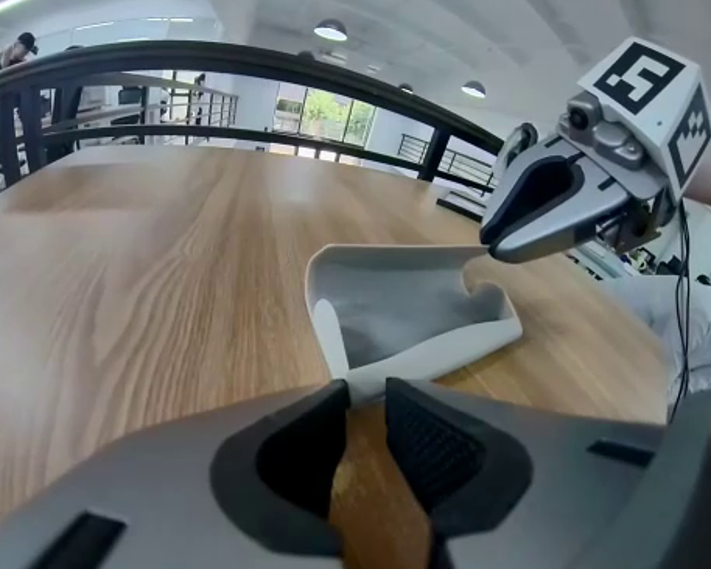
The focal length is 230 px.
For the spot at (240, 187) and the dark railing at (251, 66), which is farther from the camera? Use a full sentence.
Ranking the spot at (240, 187) and the dark railing at (251, 66) by depth, the farther comes out as the dark railing at (251, 66).
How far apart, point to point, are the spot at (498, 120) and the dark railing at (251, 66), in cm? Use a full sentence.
The segment joining the spot at (498, 120) and the dark railing at (251, 66) has a length of 639.6 centimeters.
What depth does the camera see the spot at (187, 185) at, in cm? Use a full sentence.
Measured from the camera, the spot at (187, 185) is 27.4 centimeters away.
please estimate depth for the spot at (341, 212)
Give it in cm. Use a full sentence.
The depth of the spot at (341, 212) is 32.1 centimeters.
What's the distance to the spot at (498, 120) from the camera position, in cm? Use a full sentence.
The distance from the camera to the spot at (498, 120) is 435.1 centimeters.
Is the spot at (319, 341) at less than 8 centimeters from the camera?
no
